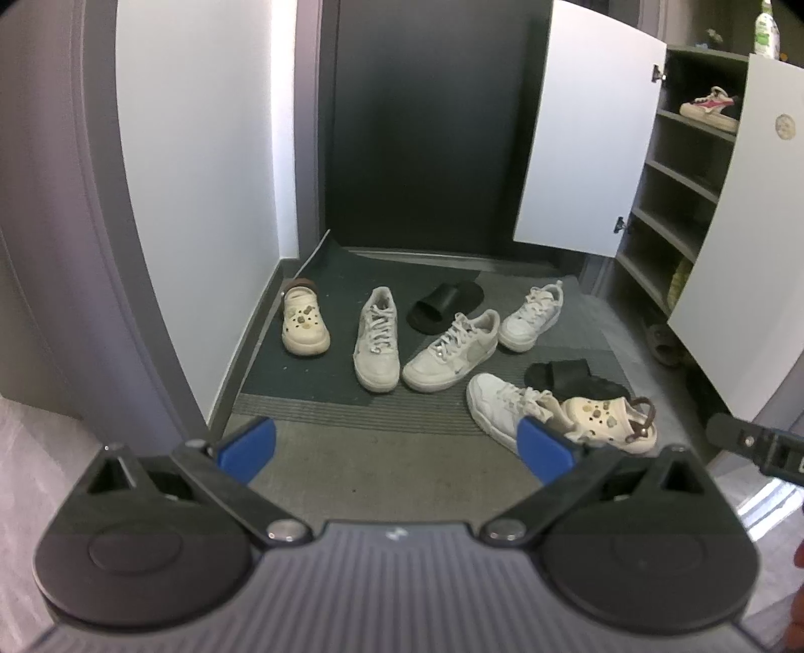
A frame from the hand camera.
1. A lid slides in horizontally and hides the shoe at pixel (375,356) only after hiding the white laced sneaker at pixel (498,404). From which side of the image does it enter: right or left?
right
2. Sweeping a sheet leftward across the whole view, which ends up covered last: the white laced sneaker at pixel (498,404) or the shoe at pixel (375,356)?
the shoe
